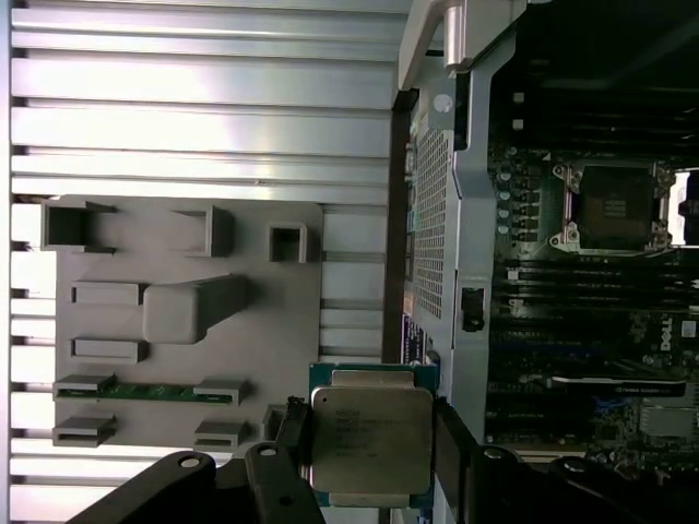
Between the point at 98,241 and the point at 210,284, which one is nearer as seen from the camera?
the point at 210,284

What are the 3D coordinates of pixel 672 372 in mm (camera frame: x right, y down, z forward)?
(265, 84, 349)

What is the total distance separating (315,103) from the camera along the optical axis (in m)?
0.355

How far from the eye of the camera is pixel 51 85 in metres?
0.353

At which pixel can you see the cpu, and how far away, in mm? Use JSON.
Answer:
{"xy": [371, 438], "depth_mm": 151}

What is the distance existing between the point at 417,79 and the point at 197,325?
0.205m

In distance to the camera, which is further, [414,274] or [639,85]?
[639,85]

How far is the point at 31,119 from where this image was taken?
0.354 metres

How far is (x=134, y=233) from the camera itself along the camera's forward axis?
0.352 meters

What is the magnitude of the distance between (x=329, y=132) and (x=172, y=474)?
0.307m

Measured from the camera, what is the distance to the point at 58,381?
336 millimetres

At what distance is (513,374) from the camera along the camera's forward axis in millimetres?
288

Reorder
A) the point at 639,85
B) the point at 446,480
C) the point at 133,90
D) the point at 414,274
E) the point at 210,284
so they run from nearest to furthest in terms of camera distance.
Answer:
the point at 446,480, the point at 210,284, the point at 414,274, the point at 639,85, the point at 133,90

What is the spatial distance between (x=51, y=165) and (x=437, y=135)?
0.318 meters

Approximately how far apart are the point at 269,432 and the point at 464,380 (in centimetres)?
19.3

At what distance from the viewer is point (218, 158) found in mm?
356

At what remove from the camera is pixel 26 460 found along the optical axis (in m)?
0.367

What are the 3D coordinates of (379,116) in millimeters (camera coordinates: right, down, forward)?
(26, -127, 355)
